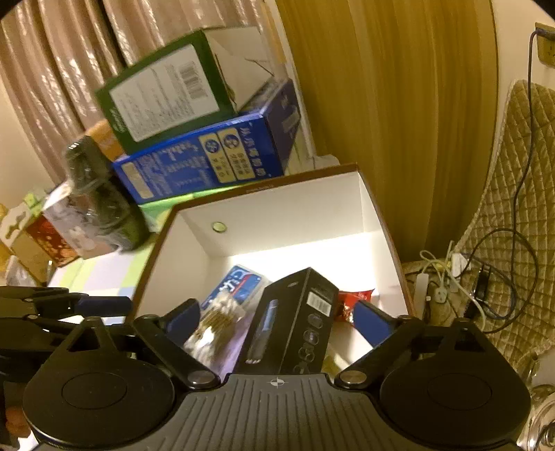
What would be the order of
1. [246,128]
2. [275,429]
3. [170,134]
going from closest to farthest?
[275,429], [246,128], [170,134]

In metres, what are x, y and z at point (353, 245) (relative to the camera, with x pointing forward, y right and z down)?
(0.350, 0.107, 0.006)

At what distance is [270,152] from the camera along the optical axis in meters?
0.312

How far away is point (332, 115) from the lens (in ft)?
1.581

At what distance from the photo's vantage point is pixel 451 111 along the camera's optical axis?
1.465ft

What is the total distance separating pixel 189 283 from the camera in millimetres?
337

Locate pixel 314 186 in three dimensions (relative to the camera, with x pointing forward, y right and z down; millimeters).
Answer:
(306, 47, -64)

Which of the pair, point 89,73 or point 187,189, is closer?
point 187,189

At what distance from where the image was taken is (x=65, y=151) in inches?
13.63

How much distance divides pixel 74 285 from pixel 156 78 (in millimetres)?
519

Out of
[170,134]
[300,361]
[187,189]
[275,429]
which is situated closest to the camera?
[275,429]

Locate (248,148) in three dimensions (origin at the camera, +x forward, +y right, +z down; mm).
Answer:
(312, -35, -116)

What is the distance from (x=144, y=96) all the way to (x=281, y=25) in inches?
11.36

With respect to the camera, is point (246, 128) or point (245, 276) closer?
point (246, 128)

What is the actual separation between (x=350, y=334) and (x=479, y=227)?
1.804ft

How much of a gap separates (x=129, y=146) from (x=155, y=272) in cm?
21.6

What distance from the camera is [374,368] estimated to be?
60mm

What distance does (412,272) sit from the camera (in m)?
0.621

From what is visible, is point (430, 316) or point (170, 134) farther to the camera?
point (430, 316)

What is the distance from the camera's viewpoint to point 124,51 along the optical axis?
943mm

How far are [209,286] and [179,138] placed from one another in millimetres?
214

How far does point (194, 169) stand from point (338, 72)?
33.2cm

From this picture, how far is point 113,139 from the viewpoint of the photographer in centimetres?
38.6
